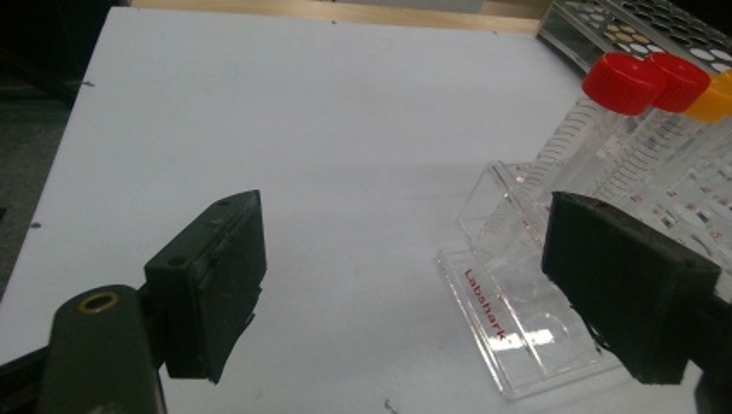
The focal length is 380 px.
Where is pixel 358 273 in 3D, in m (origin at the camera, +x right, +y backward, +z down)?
(-0.004, -0.197, 0.035)

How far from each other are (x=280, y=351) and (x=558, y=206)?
12.7 cm

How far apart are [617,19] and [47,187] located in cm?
48.5

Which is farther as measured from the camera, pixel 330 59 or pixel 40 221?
pixel 330 59

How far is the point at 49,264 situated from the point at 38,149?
1.192 metres

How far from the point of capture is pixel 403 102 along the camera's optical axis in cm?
31.3

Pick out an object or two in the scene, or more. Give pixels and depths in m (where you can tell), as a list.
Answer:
- rack (518, 318)
- red caps (644, 81): 0.112 m

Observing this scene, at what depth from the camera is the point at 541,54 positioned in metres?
0.435

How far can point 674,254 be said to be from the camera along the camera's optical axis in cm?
6.9

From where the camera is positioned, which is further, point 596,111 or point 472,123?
point 472,123

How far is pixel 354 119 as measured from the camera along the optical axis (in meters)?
0.285

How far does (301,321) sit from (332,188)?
88 millimetres

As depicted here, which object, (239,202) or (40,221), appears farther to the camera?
(40,221)

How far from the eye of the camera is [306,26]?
0.373 meters

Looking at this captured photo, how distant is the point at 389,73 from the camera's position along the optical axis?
0.342m

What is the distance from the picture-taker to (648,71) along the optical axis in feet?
0.383

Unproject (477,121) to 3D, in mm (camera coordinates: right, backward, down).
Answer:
(94, -315, -72)

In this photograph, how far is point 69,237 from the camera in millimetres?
180
